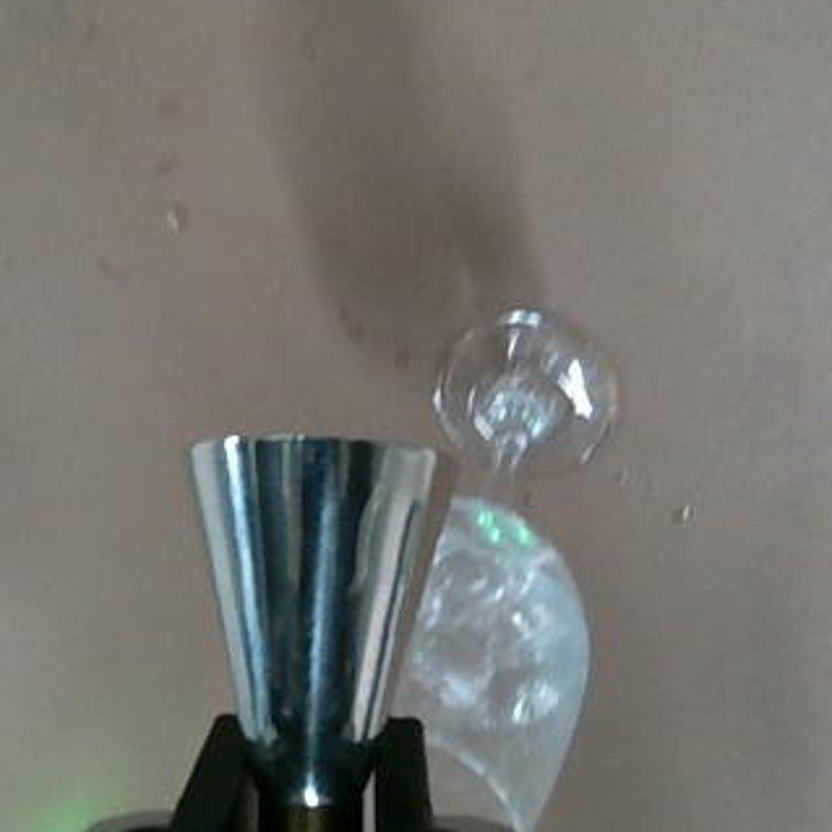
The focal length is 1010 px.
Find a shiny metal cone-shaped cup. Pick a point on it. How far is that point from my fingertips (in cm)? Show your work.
Where the fingertips would meet: at (315, 816), depth ≈ 16.4 cm
Shiny metal cone-shaped cup: at (322, 528), depth ≈ 13.3 cm
Forward = object depth - fingertip depth = 13.3 - 16.4 = -3.1 cm
Right of the fingertips ≈ 0.3 cm
Down from the fingertips ≈ -5.0 cm
Distance = √(forward² + right² + down²) = √((-3.1)² + 0.3² + (-5.0)²) = 5.9 cm
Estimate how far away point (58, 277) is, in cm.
41.7
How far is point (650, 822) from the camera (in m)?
0.489
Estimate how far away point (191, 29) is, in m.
0.347
